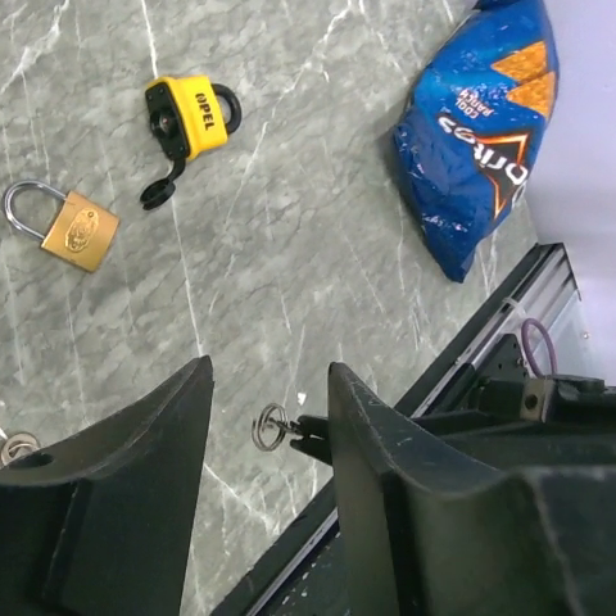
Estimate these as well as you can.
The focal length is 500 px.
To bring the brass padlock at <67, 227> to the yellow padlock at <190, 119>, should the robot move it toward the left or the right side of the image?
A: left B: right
B
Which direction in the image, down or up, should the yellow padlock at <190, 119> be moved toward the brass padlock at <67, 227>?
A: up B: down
B
